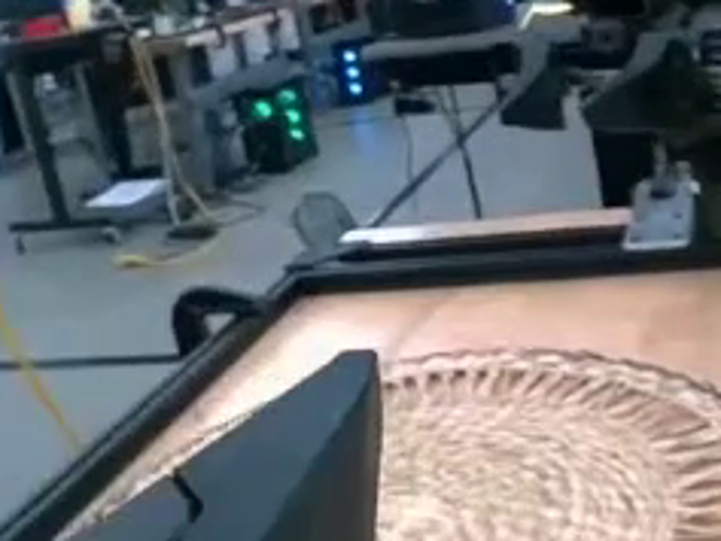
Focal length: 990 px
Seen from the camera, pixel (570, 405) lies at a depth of 22.8 inches.
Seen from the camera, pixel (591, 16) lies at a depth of 23.8 inches.
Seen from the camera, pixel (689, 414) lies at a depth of 21.3 inches.
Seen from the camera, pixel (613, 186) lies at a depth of 48.4 inches.
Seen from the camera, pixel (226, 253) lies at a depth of 166.7 inches.
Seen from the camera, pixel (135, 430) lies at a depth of 25.7 inches.
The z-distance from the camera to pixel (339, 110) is 251.8 inches.
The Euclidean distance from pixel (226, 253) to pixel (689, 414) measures 148.4 inches.
